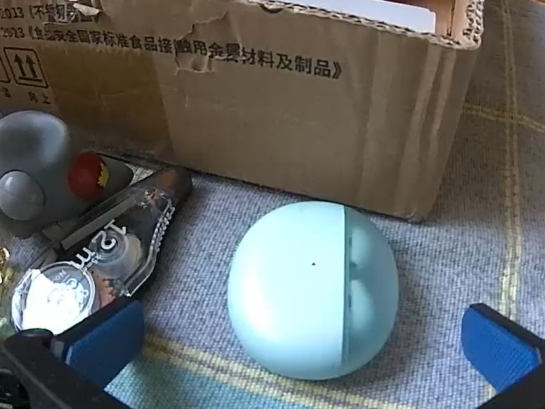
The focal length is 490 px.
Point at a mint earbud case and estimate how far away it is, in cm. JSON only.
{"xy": [314, 287], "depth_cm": 12.7}
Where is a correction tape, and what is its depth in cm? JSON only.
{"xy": [103, 261], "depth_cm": 15.2}
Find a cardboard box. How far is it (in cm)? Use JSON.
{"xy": [255, 109], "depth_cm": 15.5}
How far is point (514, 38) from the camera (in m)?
0.279
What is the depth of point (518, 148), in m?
0.209
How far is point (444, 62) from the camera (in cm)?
12.5
